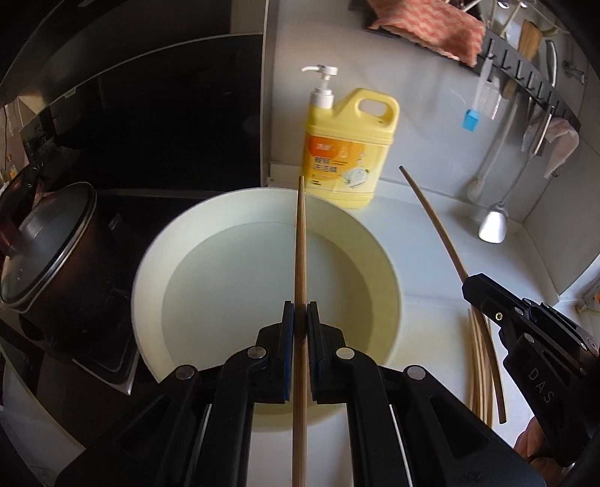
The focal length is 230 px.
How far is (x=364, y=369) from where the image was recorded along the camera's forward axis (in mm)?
63

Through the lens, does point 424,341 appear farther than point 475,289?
Yes

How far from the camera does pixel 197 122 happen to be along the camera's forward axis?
0.298 meters

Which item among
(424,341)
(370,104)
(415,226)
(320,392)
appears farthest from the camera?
(415,226)

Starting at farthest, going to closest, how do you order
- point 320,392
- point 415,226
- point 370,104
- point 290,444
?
1. point 415,226
2. point 370,104
3. point 290,444
4. point 320,392

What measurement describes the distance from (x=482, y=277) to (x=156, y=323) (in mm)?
306

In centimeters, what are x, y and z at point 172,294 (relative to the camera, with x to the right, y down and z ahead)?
(-15.8, 5.5, 25.0)

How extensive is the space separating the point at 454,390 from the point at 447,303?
0.445ft

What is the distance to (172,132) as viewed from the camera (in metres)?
0.310

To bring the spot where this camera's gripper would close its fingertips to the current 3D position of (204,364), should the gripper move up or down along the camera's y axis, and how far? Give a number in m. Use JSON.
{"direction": "down", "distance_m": 0.084}

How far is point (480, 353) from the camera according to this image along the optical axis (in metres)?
0.233

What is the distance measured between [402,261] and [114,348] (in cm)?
44.7

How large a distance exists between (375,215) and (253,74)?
1.054ft

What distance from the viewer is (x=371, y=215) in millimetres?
412

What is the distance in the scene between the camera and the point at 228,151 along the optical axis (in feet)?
1.116

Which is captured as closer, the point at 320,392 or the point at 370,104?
the point at 320,392

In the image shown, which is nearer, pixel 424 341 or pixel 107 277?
pixel 107 277

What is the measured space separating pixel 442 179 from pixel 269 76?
15.80 inches

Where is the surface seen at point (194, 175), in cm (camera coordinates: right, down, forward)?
(-19.5, -14.0, 37.8)

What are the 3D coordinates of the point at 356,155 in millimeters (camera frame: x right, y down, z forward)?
(86, -146, 323)

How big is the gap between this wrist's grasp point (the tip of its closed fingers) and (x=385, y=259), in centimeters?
15.8

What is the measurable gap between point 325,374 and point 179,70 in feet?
1.288

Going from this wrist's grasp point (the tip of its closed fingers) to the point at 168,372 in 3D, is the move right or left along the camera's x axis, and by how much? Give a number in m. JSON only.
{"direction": "left", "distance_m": 0.126}

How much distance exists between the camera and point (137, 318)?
17.4 centimetres

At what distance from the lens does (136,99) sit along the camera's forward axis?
251mm

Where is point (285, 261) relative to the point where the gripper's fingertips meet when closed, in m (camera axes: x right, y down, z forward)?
(-0.019, -0.021, 0.170)

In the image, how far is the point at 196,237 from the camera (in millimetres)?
295
